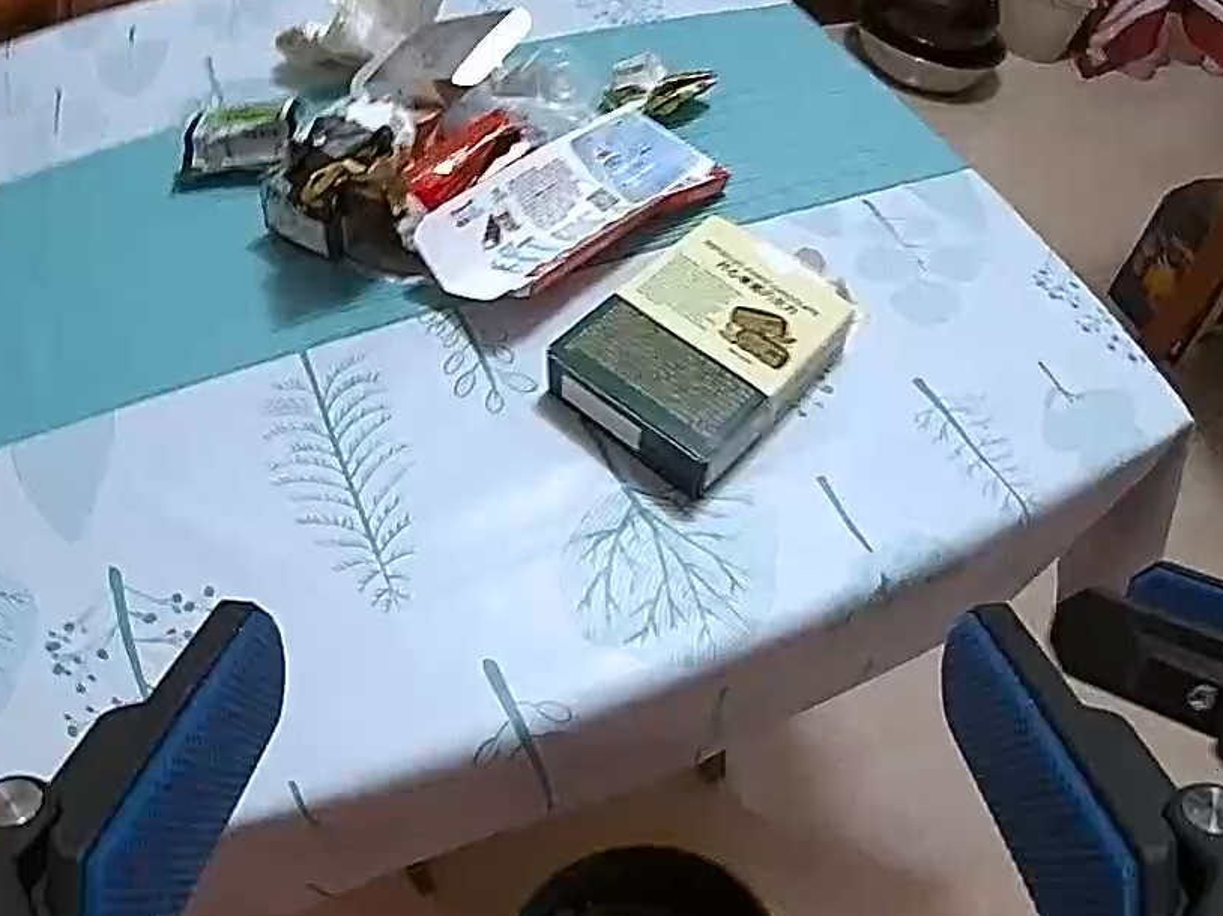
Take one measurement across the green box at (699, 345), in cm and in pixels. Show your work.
True size ≈ 9.7 cm
Opposite edges: (631, 277), (778, 424)
Size in pixels = sqrt((778 - 631)^2 + (424 - 277)^2) = 208 px
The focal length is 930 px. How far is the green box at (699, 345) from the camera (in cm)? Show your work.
Depth = focal length * true size / size in pixels = 930 * 9.7 / 208 = 43.4 cm
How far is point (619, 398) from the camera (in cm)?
39.2
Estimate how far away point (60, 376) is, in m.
0.415
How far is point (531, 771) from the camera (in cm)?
35.0
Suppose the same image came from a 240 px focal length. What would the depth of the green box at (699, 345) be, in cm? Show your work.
Depth = focal length * true size / size in pixels = 240 * 9.7 / 208 = 11.2 cm
